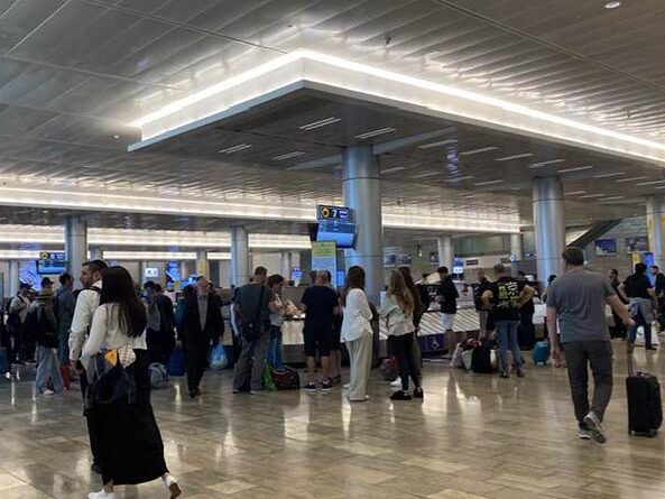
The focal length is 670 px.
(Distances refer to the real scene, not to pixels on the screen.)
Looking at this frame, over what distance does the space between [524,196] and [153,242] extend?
82.7 ft

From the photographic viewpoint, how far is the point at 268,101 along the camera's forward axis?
1065 centimetres

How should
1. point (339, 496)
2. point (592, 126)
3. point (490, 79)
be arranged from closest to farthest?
point (339, 496) → point (490, 79) → point (592, 126)

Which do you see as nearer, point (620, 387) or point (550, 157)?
point (620, 387)

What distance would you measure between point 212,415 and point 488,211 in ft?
101

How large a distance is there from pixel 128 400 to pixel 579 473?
131 inches

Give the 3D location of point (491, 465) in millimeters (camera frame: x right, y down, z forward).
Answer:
(1257, 1710, 5369)

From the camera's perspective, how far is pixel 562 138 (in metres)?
15.0

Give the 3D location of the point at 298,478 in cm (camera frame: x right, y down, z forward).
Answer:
(-26, 177, 521)

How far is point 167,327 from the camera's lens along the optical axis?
33.7 ft

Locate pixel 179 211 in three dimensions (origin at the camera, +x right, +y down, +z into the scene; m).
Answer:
(-6.15, -1.54, 27.06)

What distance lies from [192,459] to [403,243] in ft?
162

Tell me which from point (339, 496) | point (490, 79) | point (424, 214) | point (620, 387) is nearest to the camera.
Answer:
point (339, 496)

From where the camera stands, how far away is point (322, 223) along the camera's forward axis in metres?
13.4

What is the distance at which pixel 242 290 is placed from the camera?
9492 millimetres

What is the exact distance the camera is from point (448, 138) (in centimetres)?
1421

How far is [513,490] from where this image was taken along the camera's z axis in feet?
15.5

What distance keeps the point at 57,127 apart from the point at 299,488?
11.9 metres

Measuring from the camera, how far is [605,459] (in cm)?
546

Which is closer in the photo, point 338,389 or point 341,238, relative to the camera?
point 338,389

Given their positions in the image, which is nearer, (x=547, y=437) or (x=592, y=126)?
(x=547, y=437)

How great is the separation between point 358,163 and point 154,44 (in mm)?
6093

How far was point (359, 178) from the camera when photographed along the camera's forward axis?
1476 centimetres
